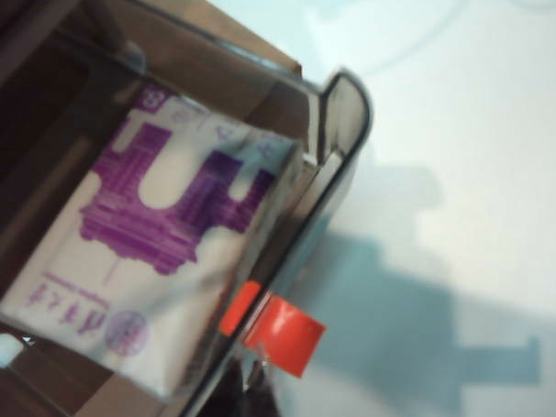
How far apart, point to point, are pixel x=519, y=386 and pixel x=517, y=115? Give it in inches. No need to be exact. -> 6 in
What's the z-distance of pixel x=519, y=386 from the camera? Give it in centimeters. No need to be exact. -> 20 cm
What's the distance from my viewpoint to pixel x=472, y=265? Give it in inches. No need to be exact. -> 9 in
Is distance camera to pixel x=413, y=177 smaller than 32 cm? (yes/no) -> yes
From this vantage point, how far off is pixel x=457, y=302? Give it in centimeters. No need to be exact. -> 21 cm
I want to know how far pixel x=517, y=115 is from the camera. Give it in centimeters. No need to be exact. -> 24 cm
